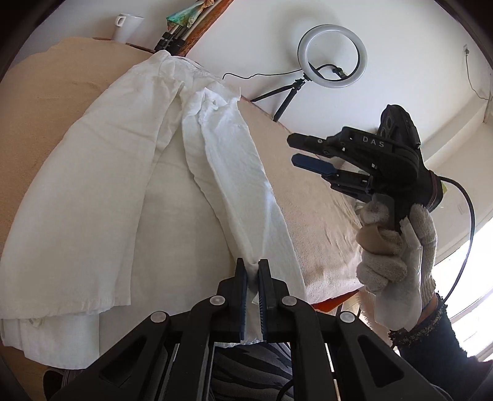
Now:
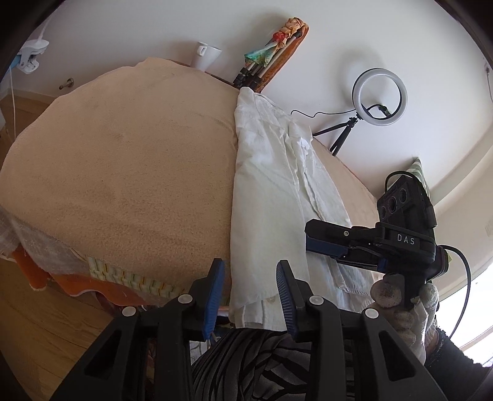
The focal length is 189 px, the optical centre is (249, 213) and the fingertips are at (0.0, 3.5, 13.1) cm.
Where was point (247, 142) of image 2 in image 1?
[103, 98]
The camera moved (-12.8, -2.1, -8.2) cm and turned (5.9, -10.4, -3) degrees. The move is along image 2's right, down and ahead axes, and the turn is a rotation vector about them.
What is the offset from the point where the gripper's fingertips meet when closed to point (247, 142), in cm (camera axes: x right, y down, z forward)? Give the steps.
Match in image 1: (103, 98)
Lens distortion: too large to triangulate
Estimated depth ~ 26.7 cm
Right of the camera ~ -0.2 cm
Down from the camera ~ -10.6 cm
Offset = (right, down, depth) - fingertips = (-0.2, -10.6, 26.7) - (0.0, 3.5, 13.1) = (-0.2, -14.1, 13.6) cm
Between the fingers? no
